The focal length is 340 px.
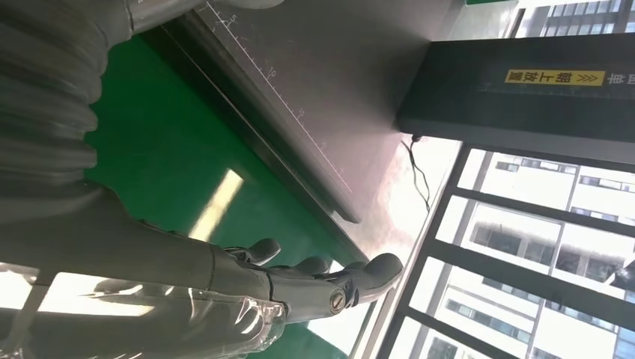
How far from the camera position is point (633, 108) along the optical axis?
22.8 centimetres

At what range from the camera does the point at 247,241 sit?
315mm

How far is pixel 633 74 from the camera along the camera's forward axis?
0.770 feet

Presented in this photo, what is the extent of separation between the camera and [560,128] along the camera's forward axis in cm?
25.1

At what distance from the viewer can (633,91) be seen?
9.11 inches
